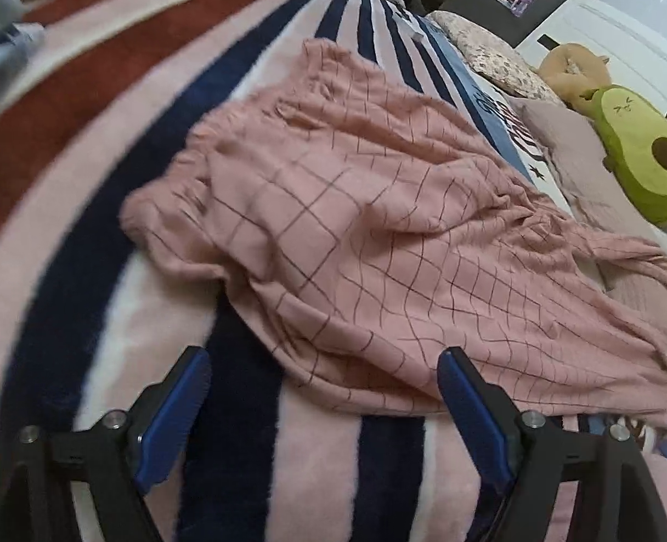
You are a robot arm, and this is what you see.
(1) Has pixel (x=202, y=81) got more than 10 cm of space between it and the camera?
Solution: Yes.
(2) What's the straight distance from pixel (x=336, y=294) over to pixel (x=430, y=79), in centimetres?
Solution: 50.6 cm.
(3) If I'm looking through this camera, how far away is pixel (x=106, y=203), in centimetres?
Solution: 12.5 cm.
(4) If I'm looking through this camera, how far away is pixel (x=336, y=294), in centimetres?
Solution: 12.3 cm.
